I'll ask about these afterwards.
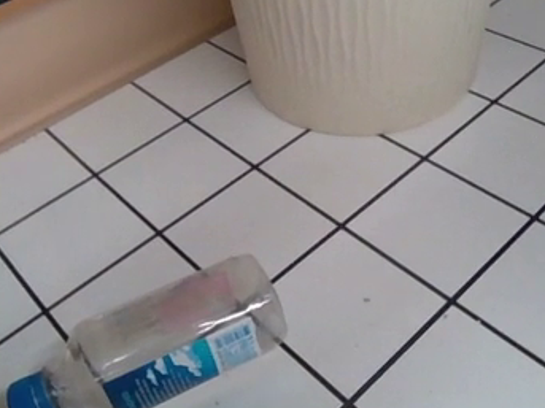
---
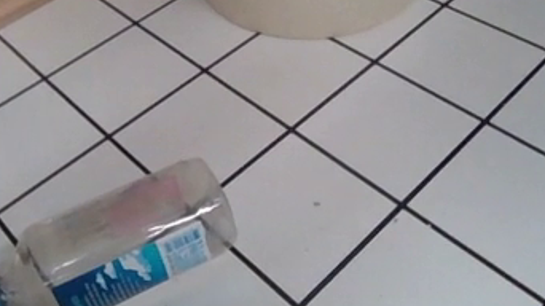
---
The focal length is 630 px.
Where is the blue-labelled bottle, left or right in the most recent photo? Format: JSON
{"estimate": "left"}
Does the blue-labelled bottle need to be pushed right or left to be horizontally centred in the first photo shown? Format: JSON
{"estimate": "right"}
